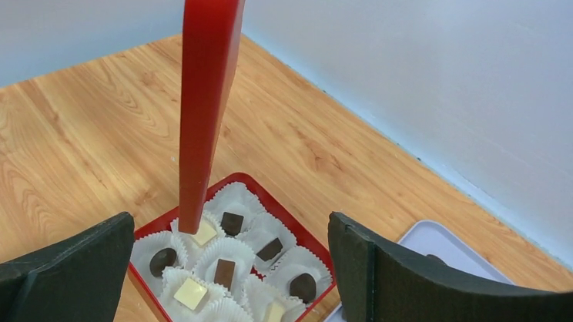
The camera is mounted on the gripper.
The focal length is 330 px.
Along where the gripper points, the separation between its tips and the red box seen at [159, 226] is 13 cm.
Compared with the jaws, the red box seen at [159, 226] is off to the left.
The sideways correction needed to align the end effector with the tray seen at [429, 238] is 28 cm to the right.
